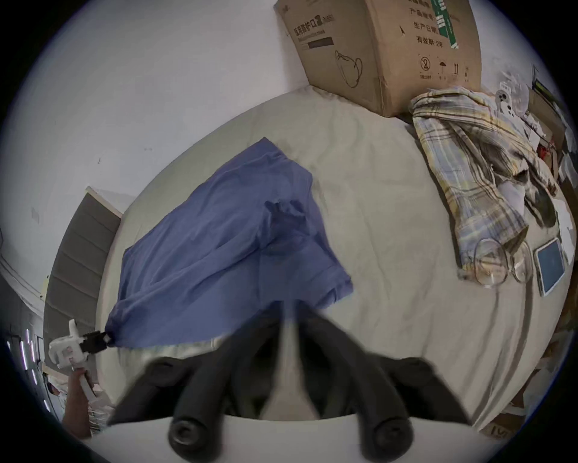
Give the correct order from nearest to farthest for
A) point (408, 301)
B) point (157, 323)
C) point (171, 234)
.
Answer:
1. point (408, 301)
2. point (157, 323)
3. point (171, 234)

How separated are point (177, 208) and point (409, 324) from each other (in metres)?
0.518

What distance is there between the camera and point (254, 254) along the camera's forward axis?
23.2 centimetres

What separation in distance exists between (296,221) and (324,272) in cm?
7.9

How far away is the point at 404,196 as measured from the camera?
0.199 meters

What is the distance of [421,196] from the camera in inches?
7.43

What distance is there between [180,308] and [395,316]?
0.975 feet

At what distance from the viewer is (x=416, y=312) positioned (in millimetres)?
131

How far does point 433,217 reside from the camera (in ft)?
0.558

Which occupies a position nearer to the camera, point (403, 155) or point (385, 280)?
point (385, 280)

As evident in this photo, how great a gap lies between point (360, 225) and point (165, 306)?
33.7cm

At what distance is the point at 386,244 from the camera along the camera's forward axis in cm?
18.0

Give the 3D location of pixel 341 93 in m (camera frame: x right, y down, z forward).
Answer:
(0.178, -0.466, 0.436)

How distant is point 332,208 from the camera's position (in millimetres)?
232

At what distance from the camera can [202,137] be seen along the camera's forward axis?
2.441 ft

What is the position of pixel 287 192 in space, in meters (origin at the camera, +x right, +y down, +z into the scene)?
(-0.003, -0.061, 0.262)

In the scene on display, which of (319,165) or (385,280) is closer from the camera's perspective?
(385,280)

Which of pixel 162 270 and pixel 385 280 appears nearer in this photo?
pixel 385 280

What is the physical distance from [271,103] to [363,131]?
1.776 feet

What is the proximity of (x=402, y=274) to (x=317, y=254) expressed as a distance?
0.102m

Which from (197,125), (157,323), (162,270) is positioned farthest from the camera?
(197,125)

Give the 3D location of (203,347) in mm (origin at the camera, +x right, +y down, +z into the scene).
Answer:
(-124, 167, 190)

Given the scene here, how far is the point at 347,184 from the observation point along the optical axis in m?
0.243
